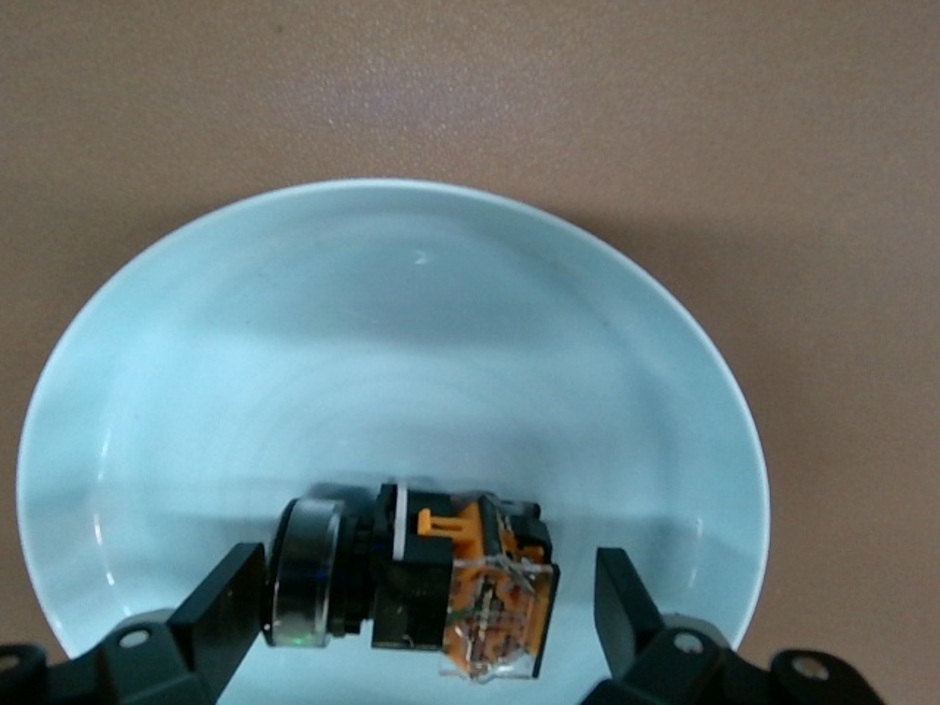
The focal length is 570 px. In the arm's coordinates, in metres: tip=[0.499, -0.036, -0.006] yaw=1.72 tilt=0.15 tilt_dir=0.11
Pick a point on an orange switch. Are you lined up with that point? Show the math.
Orange switch: pixel (441, 579)
Going straight down, the gripper lands at: (436, 561)
Gap right in the image ≈ 0.004 m
Gap up in the image ≈ 0.018 m (measured in the arm's xy plane; from this camera angle, the point appears below the landing spot)
Image right, in the arm's axes = (cos(yaw), sin(yaw)) = (cos(1.72), sin(1.72)) = (-0.149, 0.989)
Image up, in the arm's axes = (-sin(yaw), cos(yaw)) = (-0.989, -0.149)
Move = gap right · image right + gap up · image up = 0.004 · (-0.149, 0.989) + 0.018 · (-0.989, -0.149) = (-0.018, 0.001) m
Goal = tip + move = (0.499, -0.036) + (-0.018, 0.001) = (0.481, -0.035) m
Distance to move = √((-0.018)² + 0.001²) = 0.018 m
Lined up (within 0.02 m)? 0.018 < 0.02, so yes
